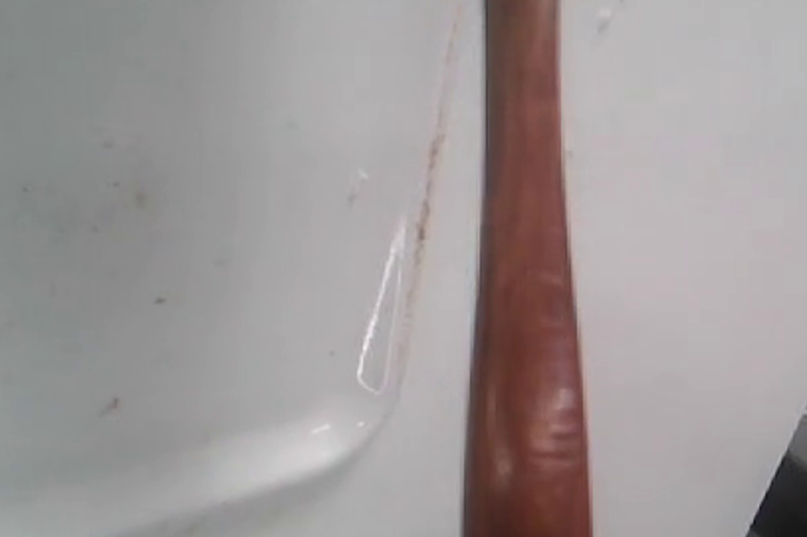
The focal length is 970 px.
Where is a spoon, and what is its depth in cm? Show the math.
Location: (526, 373)
Edges: (469, 413), (584, 412)
Span in pixels = sqrt((584 - 469)^2 + (413 - 412)^2) = 115 px
True span ≈ 1.3 cm
Distance from the camera = focal length * true span / span in pixels = 970 * 1.3 / 115 = 11.0 cm
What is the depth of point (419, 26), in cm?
26.0
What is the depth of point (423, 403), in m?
0.340
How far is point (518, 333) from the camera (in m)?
0.108
